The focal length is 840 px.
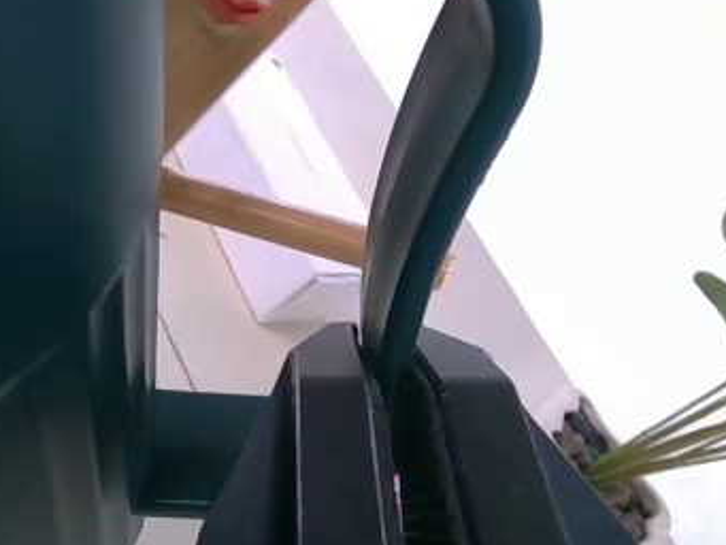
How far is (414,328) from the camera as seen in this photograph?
7.9cm

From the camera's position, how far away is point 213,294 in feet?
1.31

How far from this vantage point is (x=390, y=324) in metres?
0.08

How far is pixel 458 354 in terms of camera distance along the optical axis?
0.272 ft

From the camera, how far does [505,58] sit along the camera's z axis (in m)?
0.06

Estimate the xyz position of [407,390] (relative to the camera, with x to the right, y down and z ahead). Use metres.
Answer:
(0.004, 0.011, 0.080)

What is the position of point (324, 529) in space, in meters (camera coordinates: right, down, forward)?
(-0.003, 0.019, 0.062)

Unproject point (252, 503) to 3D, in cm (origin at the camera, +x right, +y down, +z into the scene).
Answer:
(-0.9, 1.9, 6.7)

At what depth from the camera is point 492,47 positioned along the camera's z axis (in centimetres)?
6.2

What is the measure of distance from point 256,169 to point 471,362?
1.149 feet

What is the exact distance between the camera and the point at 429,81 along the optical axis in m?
0.07

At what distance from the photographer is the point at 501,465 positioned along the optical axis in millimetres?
69

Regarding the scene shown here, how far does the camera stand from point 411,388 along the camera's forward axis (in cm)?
7.9
